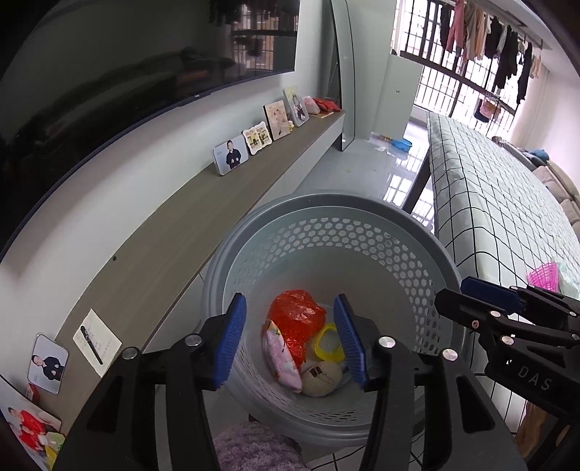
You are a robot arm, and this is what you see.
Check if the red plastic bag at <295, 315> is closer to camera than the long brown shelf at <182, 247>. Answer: yes
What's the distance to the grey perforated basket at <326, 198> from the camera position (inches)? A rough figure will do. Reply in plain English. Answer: Its depth is about 10 inches.
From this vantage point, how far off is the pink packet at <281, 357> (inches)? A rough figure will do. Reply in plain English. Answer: Close to 13 inches.
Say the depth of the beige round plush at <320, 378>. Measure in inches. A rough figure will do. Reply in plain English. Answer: Roughly 12 inches.
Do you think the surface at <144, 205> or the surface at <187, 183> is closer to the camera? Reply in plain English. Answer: The surface at <144, 205> is nearer.
